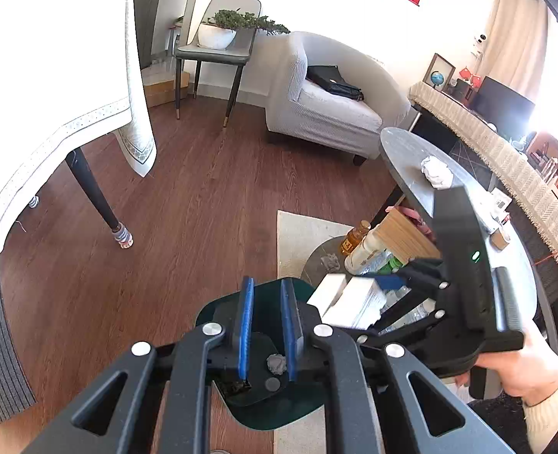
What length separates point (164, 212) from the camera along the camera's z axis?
0.767 meters

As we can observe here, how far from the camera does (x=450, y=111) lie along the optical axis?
3.583ft

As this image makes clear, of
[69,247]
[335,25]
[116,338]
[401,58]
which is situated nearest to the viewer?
[116,338]

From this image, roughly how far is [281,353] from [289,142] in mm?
1134

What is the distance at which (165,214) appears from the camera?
0.764m

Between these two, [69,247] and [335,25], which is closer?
[69,247]

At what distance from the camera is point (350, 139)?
117.8 centimetres

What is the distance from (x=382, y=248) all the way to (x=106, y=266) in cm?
78.2

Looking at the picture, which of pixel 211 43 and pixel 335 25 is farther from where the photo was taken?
pixel 335 25

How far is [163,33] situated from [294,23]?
167.7 centimetres

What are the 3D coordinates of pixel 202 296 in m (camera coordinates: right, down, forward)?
(-0.215, 0.197, 0.622)

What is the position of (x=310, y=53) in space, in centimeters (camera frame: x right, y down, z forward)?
(21.3, -107.8, 118.1)

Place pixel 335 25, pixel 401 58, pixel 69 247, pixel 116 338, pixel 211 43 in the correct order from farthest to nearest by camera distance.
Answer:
pixel 401 58 → pixel 335 25 → pixel 211 43 → pixel 69 247 → pixel 116 338

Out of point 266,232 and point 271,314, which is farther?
point 266,232

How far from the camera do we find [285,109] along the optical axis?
1.058 metres

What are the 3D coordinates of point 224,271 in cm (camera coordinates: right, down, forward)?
(-16.6, 13.5, 69.7)

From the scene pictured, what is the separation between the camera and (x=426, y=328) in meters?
0.131

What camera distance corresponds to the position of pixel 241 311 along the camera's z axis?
9.5cm

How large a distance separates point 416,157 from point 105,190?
0.999 m

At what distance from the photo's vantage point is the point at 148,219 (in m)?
0.729

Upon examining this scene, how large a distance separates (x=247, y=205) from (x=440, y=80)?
5.769 feet

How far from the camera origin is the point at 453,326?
0.114 meters

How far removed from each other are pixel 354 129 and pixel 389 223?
0.886 m
